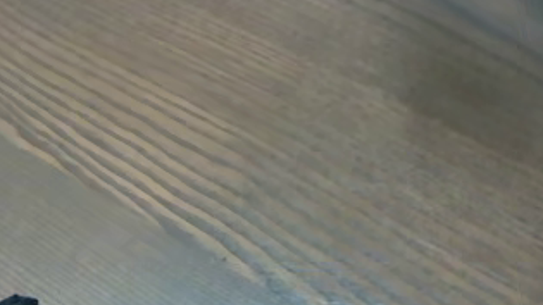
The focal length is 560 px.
> Depth estimate for the point at <316, 183>, please.
about 0.358 m
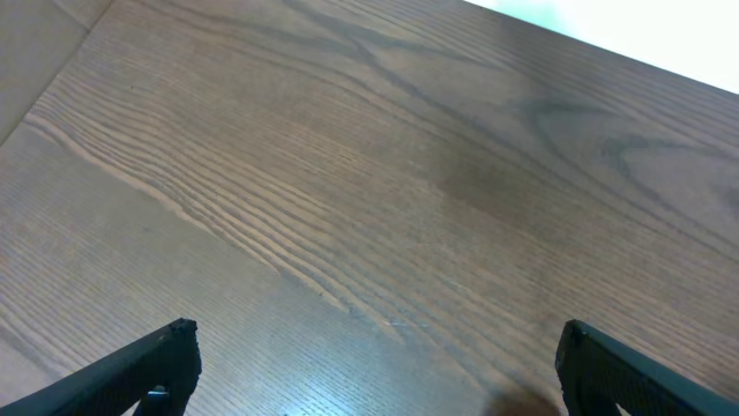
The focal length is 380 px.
> Depth estimate for the point at <633, 94>, please.
about 0.366 m
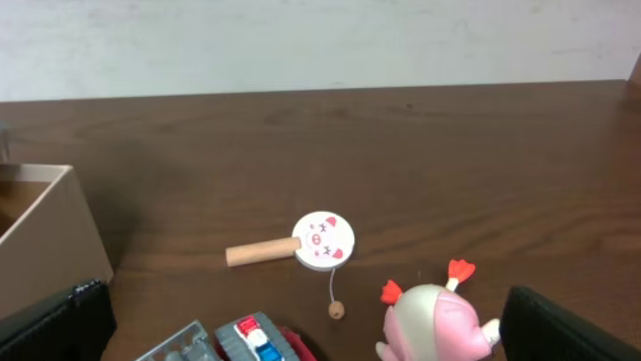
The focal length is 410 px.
> Depth estimate for the point at <521, 294>, please.
about 0.090 m
